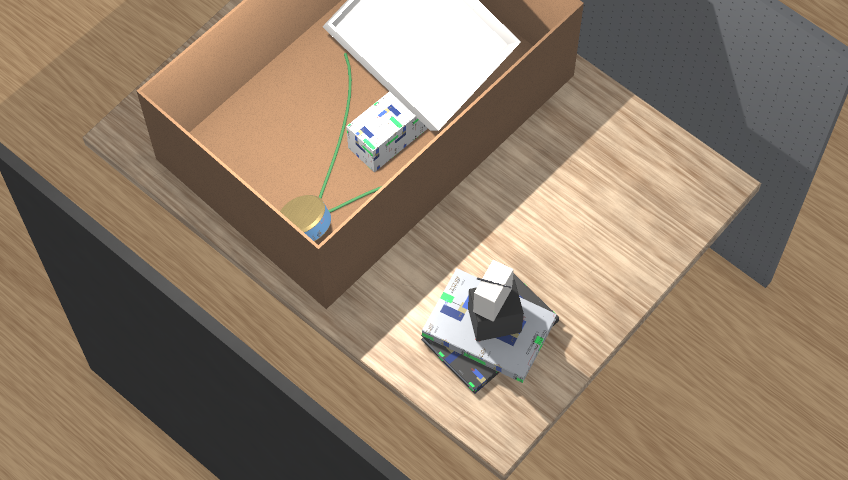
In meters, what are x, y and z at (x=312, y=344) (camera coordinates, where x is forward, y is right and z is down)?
(3.631, -0.229, 0.214)

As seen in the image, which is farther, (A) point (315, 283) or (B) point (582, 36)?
(B) point (582, 36)

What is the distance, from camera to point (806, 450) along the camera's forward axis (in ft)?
11.566

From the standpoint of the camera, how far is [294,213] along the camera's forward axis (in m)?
2.855

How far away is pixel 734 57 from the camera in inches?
123.31

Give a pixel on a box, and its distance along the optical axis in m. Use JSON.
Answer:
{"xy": [383, 131], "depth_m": 2.888}

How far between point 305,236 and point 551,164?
0.508 m

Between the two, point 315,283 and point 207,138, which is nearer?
point 315,283

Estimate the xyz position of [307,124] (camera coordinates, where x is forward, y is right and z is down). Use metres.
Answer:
(2.980, -0.196, -0.194)

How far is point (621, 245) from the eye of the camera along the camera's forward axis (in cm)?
288.1

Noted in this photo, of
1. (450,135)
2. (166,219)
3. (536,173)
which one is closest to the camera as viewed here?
(450,135)

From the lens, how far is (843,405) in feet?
11.703

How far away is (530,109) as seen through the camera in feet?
9.727

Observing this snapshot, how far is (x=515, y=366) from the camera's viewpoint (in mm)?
2745

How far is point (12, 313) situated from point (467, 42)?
50.51 inches

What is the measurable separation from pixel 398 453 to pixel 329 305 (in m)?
0.771

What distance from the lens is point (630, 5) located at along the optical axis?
3.246 m

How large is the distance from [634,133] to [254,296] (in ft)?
3.415
